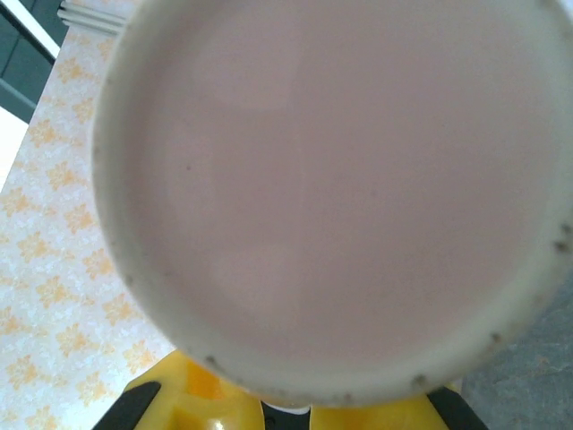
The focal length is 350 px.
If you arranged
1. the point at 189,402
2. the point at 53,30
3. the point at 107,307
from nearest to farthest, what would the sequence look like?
1. the point at 189,402
2. the point at 107,307
3. the point at 53,30

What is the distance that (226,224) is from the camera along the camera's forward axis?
0.214 feet

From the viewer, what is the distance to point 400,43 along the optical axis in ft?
0.208

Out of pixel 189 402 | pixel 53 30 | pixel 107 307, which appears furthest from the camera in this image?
pixel 53 30

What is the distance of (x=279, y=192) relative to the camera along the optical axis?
64 millimetres

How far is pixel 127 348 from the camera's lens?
24.72 inches

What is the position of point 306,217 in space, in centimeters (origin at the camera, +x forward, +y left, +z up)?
(6.3, -0.3, -0.1)

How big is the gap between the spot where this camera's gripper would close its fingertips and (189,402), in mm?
40

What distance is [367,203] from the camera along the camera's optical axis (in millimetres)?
62

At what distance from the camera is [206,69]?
6.8 cm

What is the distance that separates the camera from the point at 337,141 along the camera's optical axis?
0.209 feet

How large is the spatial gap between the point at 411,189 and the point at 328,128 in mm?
18

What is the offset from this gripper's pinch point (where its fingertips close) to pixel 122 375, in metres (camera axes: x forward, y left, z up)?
(0.526, 0.300, -0.257)

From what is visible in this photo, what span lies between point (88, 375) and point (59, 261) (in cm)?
21.3

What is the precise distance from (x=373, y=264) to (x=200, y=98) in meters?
0.045

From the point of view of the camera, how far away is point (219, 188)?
66 millimetres

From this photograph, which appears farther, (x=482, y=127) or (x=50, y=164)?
(x=50, y=164)

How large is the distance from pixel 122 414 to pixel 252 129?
0.052 metres

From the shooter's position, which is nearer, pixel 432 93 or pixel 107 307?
pixel 432 93

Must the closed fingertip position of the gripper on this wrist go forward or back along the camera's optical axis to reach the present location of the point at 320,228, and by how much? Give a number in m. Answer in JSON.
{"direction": "back", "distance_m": 0.031}

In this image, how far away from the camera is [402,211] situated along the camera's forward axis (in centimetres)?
6.1

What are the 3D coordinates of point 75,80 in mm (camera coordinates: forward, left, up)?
(700, 433, 266)

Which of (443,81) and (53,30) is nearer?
(443,81)

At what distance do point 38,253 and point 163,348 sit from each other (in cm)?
29.2

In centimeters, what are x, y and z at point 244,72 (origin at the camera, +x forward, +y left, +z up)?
(6.7, 0.9, 2.7)

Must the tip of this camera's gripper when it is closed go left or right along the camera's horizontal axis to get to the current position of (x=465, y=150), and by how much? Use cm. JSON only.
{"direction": "right", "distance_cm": 3.0}

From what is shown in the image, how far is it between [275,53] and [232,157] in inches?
0.85
